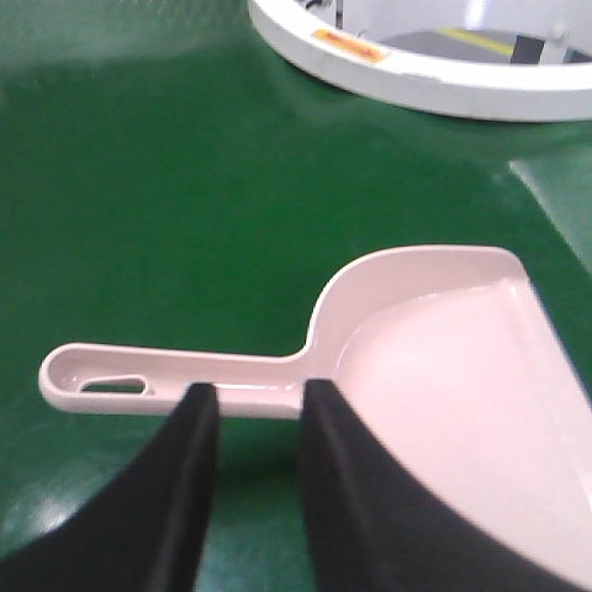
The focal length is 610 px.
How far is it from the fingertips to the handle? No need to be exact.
18 cm
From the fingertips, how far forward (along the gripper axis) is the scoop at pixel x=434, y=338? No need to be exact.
24 cm
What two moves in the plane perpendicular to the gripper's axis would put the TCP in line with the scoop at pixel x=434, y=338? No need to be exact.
11 cm to the right; 11 cm down
